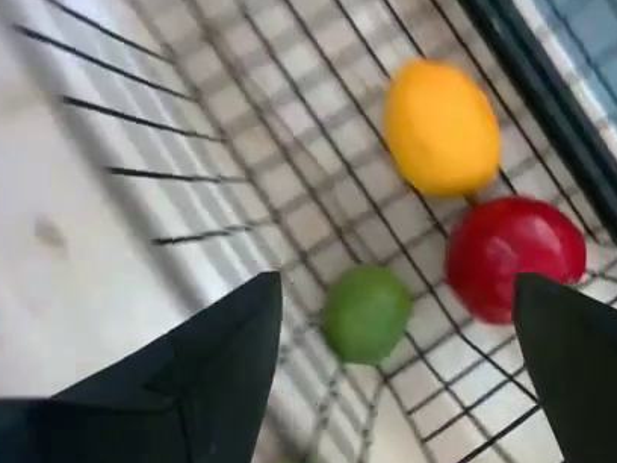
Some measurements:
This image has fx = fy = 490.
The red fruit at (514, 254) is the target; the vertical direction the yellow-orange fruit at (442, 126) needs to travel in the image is down.
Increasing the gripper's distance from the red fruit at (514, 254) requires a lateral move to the left.
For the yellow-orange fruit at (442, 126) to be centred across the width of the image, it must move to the left.
